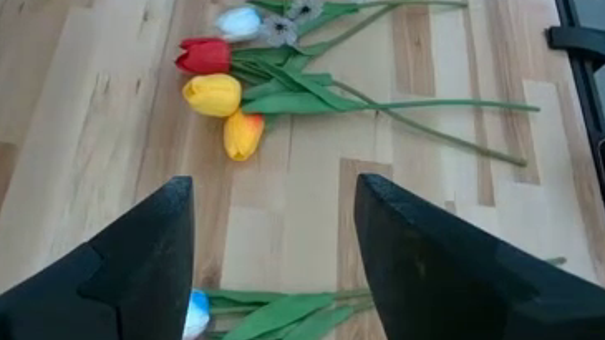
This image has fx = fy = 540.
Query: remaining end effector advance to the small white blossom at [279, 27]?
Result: The small white blossom at [279, 27] is 15.2 inches ahead.
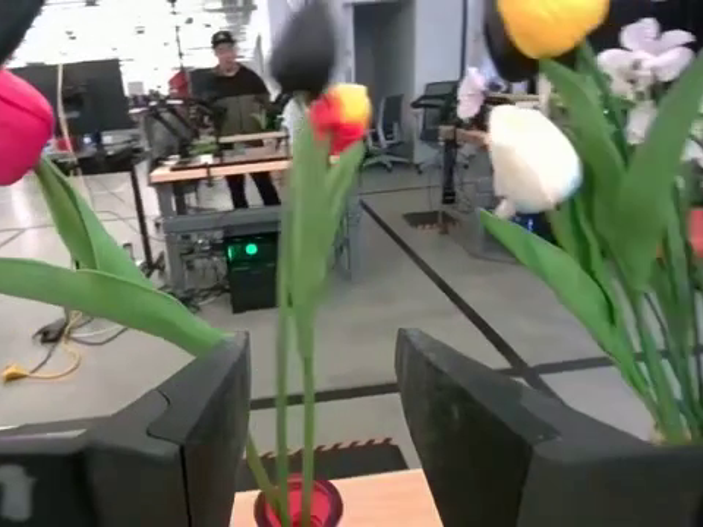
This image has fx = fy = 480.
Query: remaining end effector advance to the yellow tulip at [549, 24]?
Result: The yellow tulip at [549, 24] is 4.5 inches ahead.
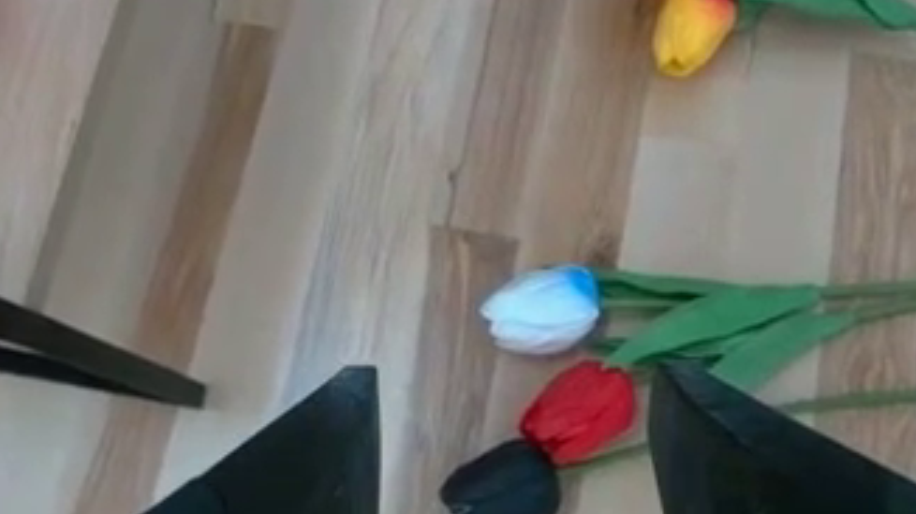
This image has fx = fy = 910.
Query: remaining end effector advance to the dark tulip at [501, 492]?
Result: The dark tulip at [501, 492] is 7.7 inches ahead.
